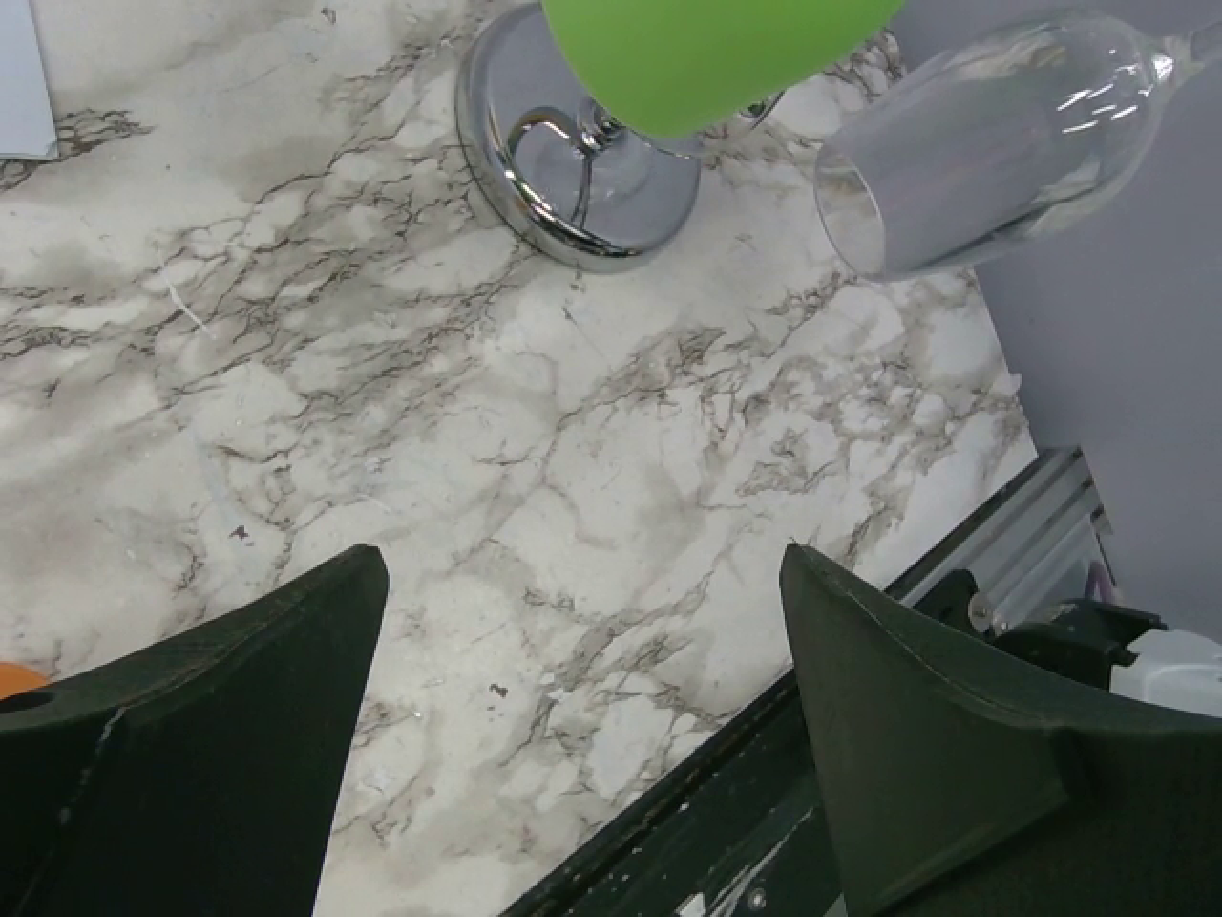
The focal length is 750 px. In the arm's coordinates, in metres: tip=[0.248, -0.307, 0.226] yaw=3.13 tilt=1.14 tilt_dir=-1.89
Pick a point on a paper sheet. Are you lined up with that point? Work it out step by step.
Paper sheet: pixel (35, 142)
Where the gripper would land if it went straight down: (334, 582)
Offset right in the picture ≈ -0.122 m
Offset up in the picture ≈ 0.162 m
Picture right, in the arm's axes = (cos(yaw), sin(yaw)) = (cos(3.13), sin(3.13)) = (-1.000, 0.012)
Picture up, in the arm's axes = (-sin(yaw), cos(yaw)) = (-0.012, -1.000)
Move = offset right · picture right + offset up · picture up = -0.122 · (-1.000, 0.012) + 0.162 · (-0.012, -1.000) = (0.120, -0.163) m
New position = tip + move = (0.248, -0.307) + (0.120, -0.163) = (0.368, -0.470) m
Length of the move = √(0.120² + (-0.163)²) = 0.202 m
Lined up (within 0.02 m)? 0.202 ≥ 0.02, so no
